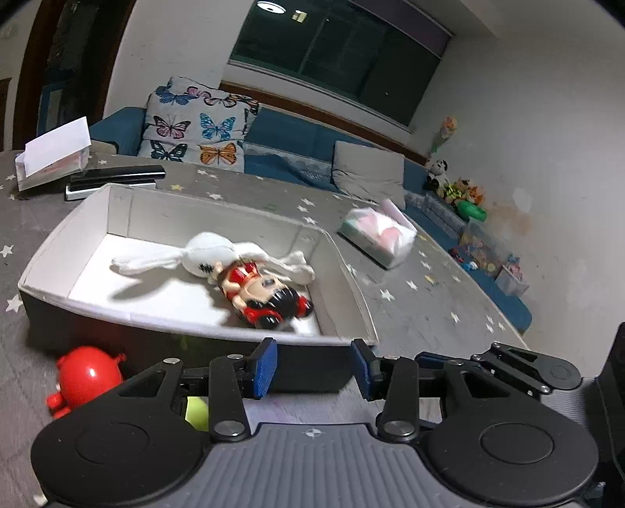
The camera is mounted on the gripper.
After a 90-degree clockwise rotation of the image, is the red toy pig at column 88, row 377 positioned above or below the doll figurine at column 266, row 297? Above
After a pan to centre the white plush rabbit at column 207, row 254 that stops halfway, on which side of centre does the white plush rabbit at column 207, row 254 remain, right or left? Left
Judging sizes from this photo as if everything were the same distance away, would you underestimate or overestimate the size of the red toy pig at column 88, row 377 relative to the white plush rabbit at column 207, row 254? Overestimate
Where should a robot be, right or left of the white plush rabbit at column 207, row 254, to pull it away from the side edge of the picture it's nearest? Right
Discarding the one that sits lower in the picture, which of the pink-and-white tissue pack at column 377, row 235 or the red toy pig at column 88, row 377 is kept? The pink-and-white tissue pack
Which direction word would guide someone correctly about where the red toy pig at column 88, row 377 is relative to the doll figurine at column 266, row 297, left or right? Left
